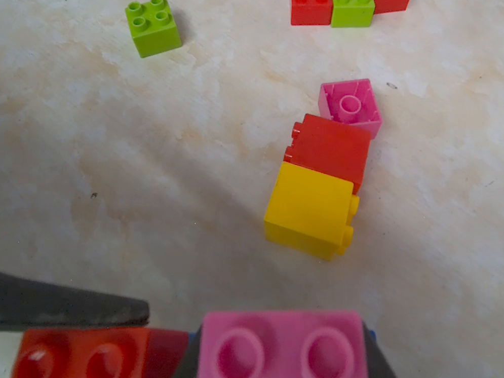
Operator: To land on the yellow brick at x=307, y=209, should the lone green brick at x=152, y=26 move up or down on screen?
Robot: Down
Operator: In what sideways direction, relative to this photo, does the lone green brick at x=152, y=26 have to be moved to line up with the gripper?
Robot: Right
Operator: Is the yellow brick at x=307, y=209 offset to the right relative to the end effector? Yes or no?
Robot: Yes
